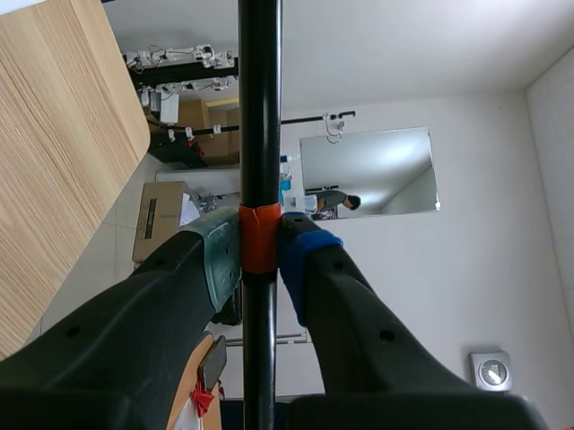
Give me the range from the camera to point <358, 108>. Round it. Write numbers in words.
two hundred fifty-five centimetres
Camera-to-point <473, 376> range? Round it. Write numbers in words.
two hundred thirty-two centimetres
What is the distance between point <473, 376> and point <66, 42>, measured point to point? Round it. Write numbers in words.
two hundred seventy-five centimetres
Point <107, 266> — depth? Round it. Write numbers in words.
one hundred sixty-one centimetres
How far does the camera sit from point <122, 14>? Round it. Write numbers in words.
one hundred fifty-seven centimetres
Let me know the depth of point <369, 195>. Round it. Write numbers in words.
two hundred fifty-five centimetres
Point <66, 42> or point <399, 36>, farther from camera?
point <399, 36>
